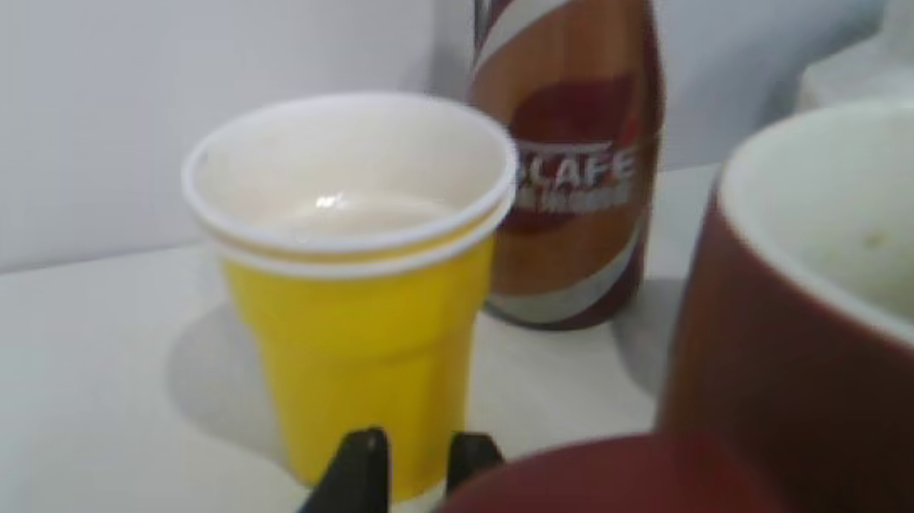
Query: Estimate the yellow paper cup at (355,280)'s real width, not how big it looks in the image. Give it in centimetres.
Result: 5.7 centimetres wide.
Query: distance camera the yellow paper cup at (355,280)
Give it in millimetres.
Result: Approximately 156 millimetres.
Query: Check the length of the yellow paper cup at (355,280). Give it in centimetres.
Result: I'd guess 9.3 centimetres.
